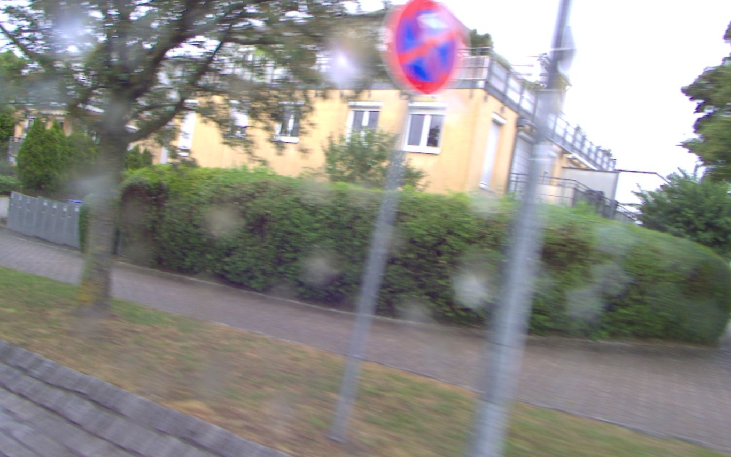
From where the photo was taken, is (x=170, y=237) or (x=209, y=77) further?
(x=170, y=237)

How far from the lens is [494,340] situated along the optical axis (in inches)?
327

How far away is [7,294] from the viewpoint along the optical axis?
20.1 feet

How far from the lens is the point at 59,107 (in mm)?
6336

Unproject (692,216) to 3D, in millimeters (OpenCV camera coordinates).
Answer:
(14832, -532, 24652)

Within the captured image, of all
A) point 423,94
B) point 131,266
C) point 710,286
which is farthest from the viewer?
point 131,266

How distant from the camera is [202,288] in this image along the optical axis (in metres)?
10.4

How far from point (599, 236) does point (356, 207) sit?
13.2 ft

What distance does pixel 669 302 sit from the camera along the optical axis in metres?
8.99

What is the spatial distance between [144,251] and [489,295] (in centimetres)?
807

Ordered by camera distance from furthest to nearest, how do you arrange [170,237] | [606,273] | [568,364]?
[170,237] > [606,273] > [568,364]

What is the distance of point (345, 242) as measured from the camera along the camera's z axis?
368 inches

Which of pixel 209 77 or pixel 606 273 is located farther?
pixel 606 273

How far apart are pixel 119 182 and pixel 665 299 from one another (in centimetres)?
851

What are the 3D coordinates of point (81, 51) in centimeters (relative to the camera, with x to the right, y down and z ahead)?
(-264, -158, 480)

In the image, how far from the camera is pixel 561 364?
23.5 feet

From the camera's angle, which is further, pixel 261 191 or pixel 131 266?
pixel 131 266

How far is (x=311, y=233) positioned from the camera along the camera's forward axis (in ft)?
31.7

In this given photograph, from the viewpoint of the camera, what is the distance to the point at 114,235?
18.2 ft

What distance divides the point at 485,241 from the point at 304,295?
3584mm

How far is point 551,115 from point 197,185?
31.3 ft

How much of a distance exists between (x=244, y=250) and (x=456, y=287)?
4.37 m

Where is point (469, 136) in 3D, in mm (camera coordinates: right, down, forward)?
(2887, -2473, 14959)
